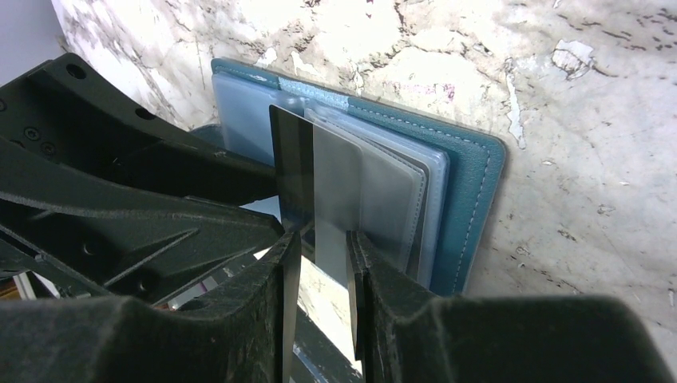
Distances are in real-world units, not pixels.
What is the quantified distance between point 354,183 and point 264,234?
0.144 ft

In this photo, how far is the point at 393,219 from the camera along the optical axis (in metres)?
0.13

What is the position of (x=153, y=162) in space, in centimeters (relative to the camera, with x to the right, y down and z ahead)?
(-9.4, -1.6, 17.2)

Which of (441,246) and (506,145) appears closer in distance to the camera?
(506,145)

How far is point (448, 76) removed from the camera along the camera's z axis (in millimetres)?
100

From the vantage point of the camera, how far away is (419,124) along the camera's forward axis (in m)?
0.11

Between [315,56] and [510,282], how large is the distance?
0.11 metres

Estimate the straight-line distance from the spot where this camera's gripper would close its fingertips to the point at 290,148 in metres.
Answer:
0.04

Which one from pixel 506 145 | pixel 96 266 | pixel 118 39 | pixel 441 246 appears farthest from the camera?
pixel 118 39

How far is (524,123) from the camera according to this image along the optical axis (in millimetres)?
91

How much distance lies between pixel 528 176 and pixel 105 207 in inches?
5.70

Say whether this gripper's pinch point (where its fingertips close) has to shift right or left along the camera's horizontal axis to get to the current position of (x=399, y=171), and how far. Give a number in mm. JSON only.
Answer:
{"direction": "right", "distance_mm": 27}

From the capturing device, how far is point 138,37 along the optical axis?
269mm

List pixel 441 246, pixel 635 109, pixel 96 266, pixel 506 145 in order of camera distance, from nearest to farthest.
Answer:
pixel 635 109
pixel 506 145
pixel 441 246
pixel 96 266

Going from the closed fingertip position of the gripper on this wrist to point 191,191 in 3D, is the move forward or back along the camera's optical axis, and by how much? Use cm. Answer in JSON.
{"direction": "forward", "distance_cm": 3.3}

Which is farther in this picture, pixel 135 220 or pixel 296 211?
pixel 296 211

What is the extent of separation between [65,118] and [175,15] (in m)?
0.09

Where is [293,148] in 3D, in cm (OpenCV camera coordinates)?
(-2.1, -2.0, 15.5)

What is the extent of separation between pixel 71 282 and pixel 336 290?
0.421 ft

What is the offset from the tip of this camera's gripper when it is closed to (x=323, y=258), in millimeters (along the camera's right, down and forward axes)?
(-2, 15, 28)

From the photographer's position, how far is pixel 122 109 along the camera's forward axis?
163 millimetres

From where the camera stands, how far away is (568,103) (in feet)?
0.27

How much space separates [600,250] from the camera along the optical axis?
0.09 m

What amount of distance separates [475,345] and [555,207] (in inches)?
3.10

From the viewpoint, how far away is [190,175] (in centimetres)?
17.6

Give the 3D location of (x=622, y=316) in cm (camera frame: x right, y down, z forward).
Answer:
(2.7, 1.2, 3.3)

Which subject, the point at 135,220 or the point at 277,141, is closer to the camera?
the point at 135,220
